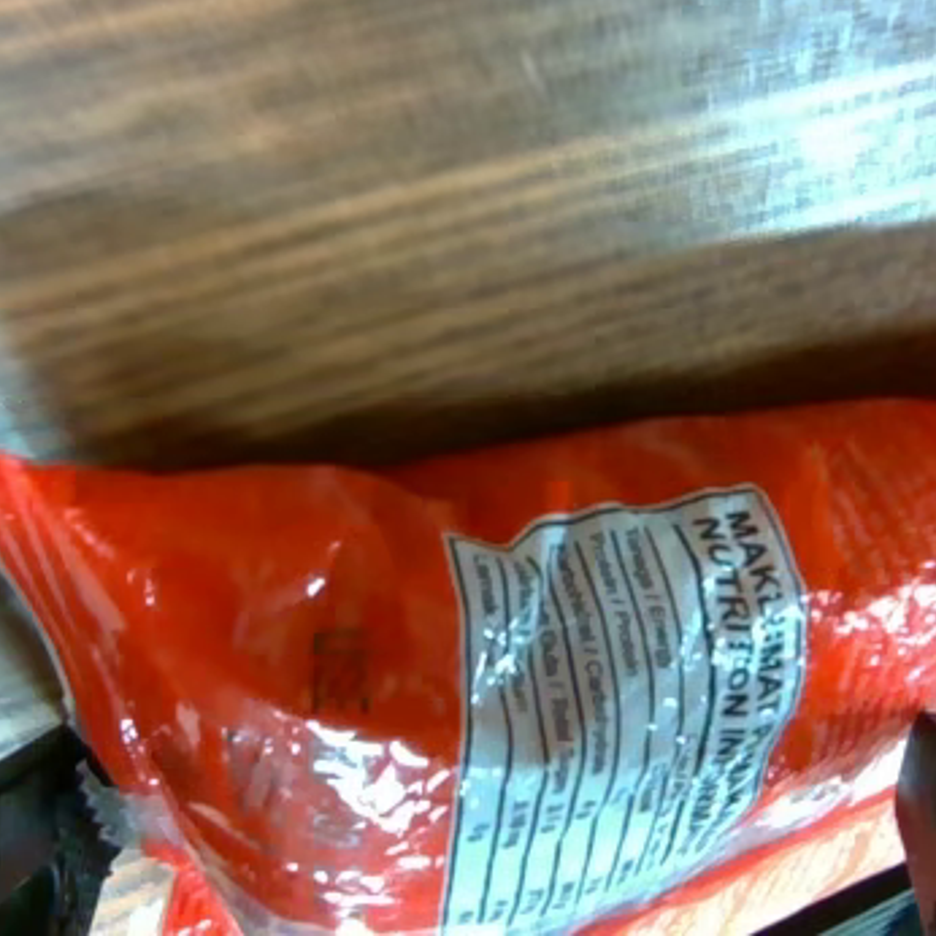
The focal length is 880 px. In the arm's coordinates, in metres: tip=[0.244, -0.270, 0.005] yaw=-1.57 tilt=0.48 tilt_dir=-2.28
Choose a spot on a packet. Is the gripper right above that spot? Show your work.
Packet: pixel (499, 691)
Going straight down, the gripper lands at: (501, 762)
Gap right in the picture ≈ -0.003 m
Gap up in the picture ≈ 0.029 m
Picture right, in the arm's axes = (cos(yaw), sin(yaw)) = (cos(-1.57), sin(-1.57)) = (0.001, -1.000)
Picture up, in the arm's axes = (-sin(yaw), cos(yaw)) = (1.000, 0.001)
Move = gap right * picture right + gap up * picture up = -0.003 * (0.001, -1.000) + 0.029 * (1.000, 0.001) = (0.029, 0.003) m
Goal = tip + move = (0.244, -0.270) + (0.029, 0.003) = (0.273, -0.267) m
Length of the move = sqrt(0.029^2 + 0.003^2) = 0.029 m
Lined up (within 0.02 m)? 0.029 >= 0.02, so no
